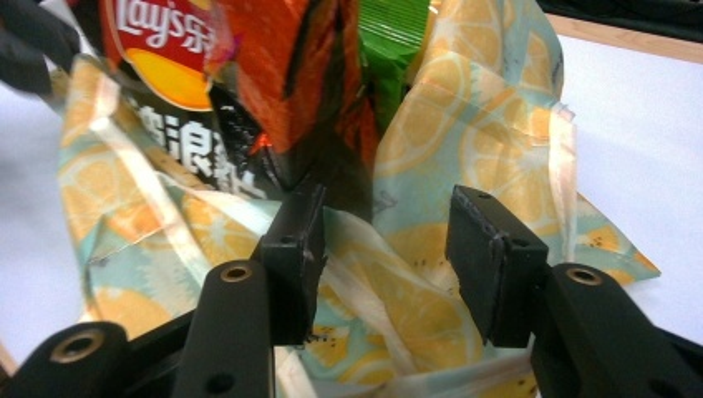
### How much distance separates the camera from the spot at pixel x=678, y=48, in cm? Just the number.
38

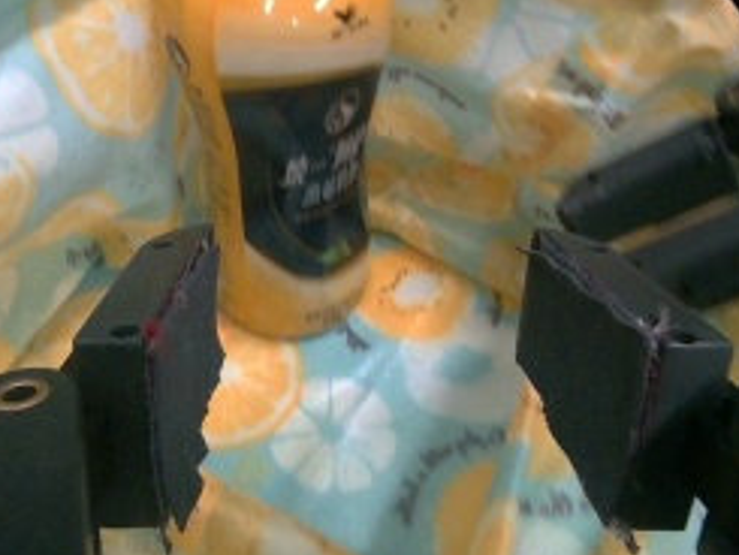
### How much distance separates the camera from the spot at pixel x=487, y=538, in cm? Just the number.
16

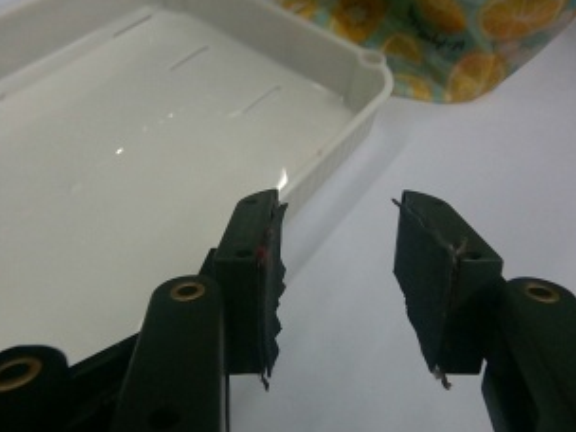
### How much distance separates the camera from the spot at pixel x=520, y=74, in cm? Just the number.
31

